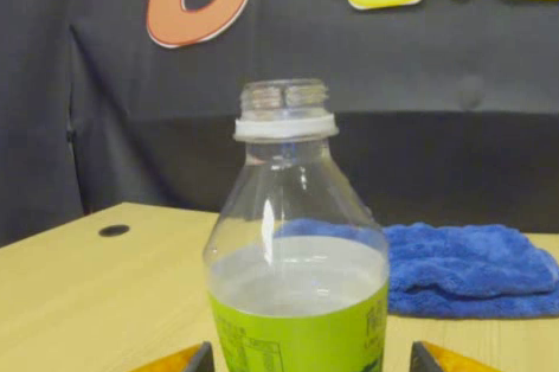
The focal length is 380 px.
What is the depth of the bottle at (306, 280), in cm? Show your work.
True size ≈ 5.2 cm
Endpoints: (207, 280), (387, 280)
Apparent size = 387 - 207 = 180 px
Depth = focal length * true size / apparent size = 380 * 5.2 / 180 = 11.0 cm
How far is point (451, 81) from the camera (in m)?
0.448
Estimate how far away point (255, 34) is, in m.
0.592
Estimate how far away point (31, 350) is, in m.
0.251
